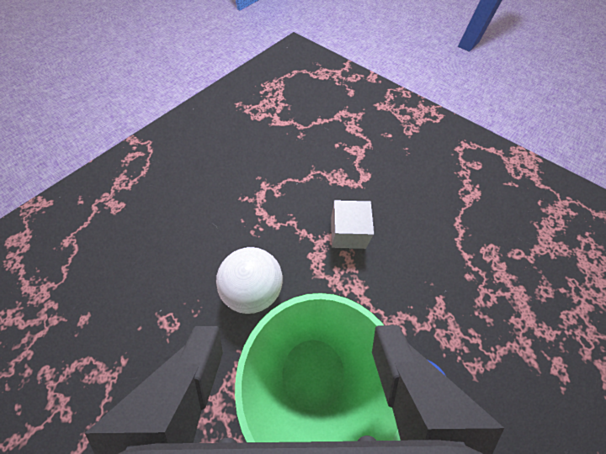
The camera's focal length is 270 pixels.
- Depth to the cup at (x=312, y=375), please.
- 9.0 in
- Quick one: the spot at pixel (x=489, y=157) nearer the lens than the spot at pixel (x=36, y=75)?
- yes
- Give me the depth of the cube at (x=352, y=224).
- 10.1 in
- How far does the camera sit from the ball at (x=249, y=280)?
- 8.4 in
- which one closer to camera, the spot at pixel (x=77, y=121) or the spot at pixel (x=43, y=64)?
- the spot at pixel (x=77, y=121)
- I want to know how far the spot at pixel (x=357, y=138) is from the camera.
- 14.0 in
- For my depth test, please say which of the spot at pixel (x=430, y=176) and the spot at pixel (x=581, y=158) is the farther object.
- the spot at pixel (x=581, y=158)
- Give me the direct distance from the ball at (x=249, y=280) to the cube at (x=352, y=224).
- 4.3 in
